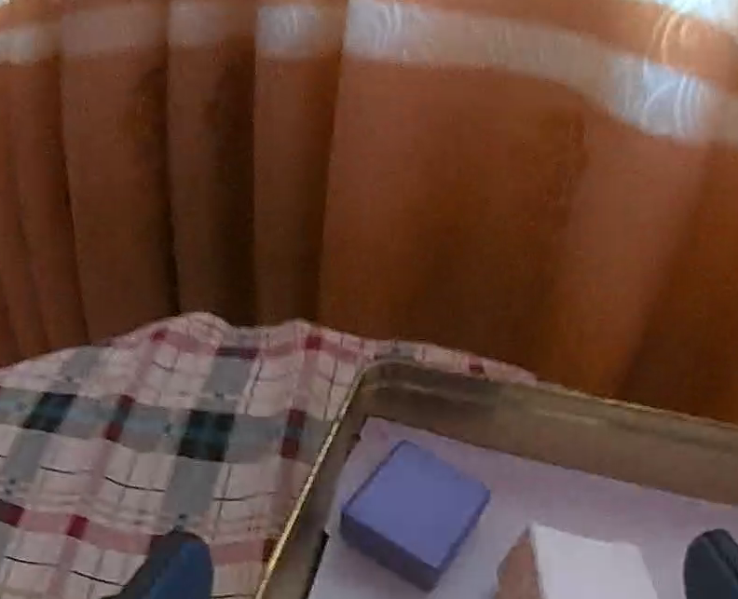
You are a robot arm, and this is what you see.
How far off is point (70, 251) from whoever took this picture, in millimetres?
Somewhere near 539 millimetres.
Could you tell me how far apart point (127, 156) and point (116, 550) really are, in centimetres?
32.2 centimetres or so.
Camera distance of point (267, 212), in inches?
Close to 16.2 inches.
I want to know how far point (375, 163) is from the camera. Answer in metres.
About 0.341 metres from the camera.
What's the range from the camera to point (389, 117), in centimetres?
That's 32.5 centimetres.
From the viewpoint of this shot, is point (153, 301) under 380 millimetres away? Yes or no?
no
